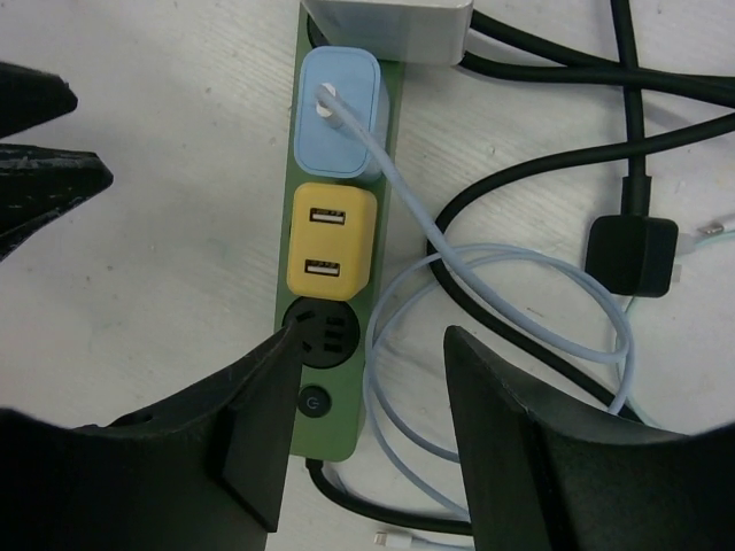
range the loose black plug at (632, 255) to the point at (580, 240): 2.9 centimetres
range the point at (412, 532) to the point at (346, 78): 23.6 centimetres
range the point at (681, 168) to the point at (183, 256): 25.2 centimetres
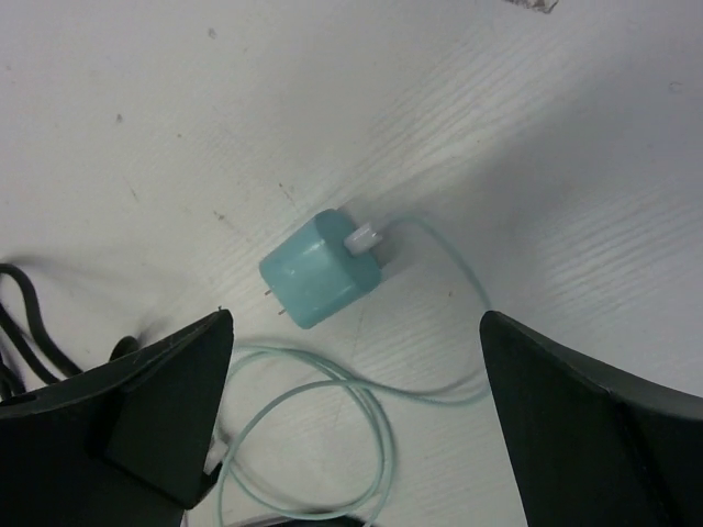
range the table at (165, 110) to the point at (174, 60): 2.6 centimetres
range the point at (211, 425) to the point at (522, 60): 17.9 centimetres
range the point at (403, 432) to the point at (532, 224): 13.0 centimetres
